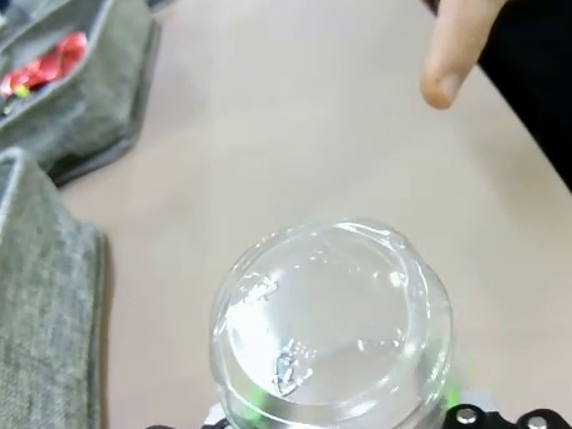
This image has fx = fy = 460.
range offset pixel (138, 267) behind pixel (514, 347) (centimeters): 10
relative depth pixel (485, 155) wrt pixel (268, 406) (centimeters): 16
pixel (64, 193) z-depth (centimeters): 36
pixel (275, 94) camera distance (centimeters): 35
Euclidean distance pixel (275, 94) to pixel (226, 160) (centimeters): 7
pixel (226, 160) z-depth (centimeters): 32
spatial distance pixel (268, 406) to pixel (64, 193) (centimeters): 34
